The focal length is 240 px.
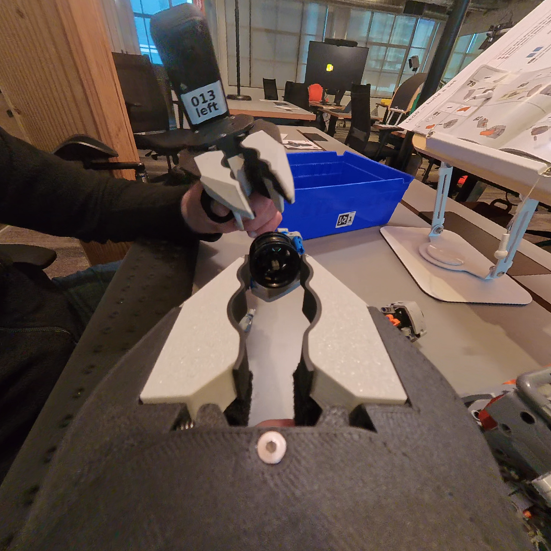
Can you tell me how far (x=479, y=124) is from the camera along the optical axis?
1.126 ft

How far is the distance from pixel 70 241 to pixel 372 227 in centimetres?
206.0

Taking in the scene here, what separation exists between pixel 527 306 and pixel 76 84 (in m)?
0.895

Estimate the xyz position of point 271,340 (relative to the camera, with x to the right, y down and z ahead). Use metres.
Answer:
(-0.004, 0.075, 0.275)

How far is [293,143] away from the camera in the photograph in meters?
1.204

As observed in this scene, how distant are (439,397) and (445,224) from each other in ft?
2.038

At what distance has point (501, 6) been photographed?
494.2cm

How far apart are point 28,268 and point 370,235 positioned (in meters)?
0.579

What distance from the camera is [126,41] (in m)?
4.104

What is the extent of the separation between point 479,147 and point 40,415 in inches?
21.09

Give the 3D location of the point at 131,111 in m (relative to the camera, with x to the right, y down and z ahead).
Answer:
(-1.189, -1.359, 2.031)

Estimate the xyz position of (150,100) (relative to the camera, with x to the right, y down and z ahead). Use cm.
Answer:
(-111.8, -155.8, 219.2)

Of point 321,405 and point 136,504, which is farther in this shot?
point 321,405

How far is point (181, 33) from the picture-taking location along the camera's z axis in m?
0.191

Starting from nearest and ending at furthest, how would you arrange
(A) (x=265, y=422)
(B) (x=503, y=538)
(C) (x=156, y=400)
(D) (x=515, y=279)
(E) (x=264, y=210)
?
(B) (x=503, y=538)
(C) (x=156, y=400)
(A) (x=265, y=422)
(E) (x=264, y=210)
(D) (x=515, y=279)

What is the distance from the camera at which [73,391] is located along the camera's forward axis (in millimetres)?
198

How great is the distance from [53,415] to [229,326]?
0.206 m

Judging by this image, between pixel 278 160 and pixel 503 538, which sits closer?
pixel 503 538

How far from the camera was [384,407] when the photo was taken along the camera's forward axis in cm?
6.1

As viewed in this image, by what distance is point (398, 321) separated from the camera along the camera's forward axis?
0.276m

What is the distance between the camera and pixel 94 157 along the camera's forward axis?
524mm

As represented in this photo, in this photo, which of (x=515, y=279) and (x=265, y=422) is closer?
(x=265, y=422)

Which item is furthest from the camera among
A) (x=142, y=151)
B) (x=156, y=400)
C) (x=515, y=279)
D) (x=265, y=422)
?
(x=142, y=151)
